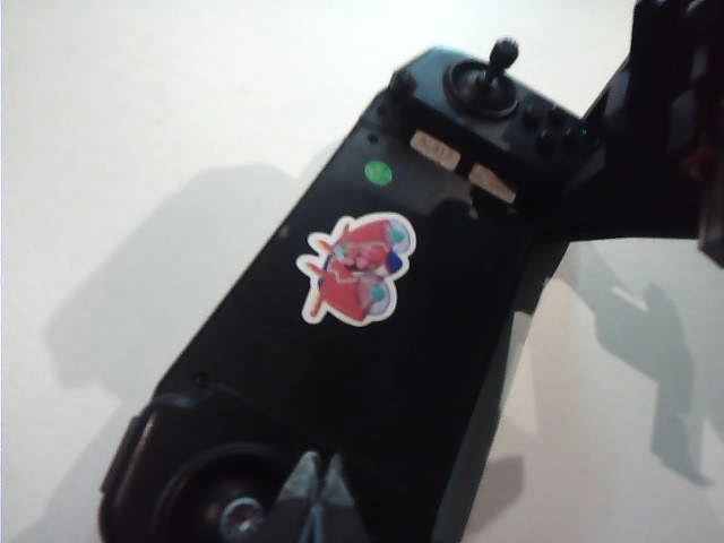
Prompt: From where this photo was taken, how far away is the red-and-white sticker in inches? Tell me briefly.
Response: Maybe 6 inches.

